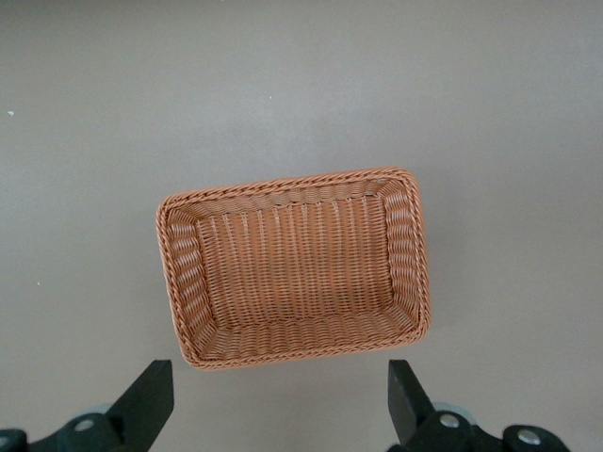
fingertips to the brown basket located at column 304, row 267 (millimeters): 373
